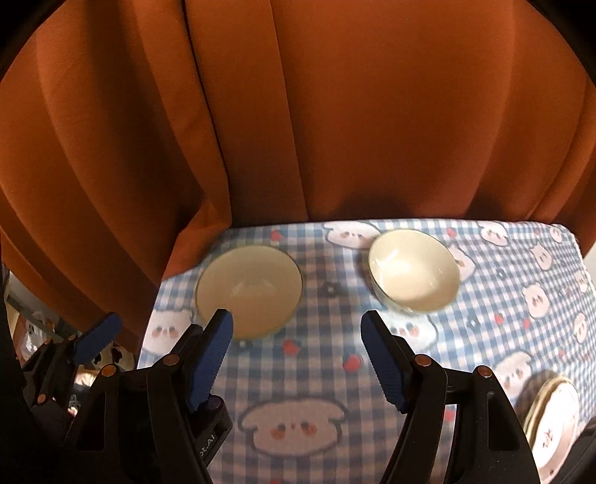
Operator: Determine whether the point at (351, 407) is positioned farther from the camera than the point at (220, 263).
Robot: Nope.
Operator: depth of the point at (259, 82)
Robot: 19.2 cm.
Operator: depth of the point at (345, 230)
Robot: 39.0 cm.
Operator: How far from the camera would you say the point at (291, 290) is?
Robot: 26.1 cm.
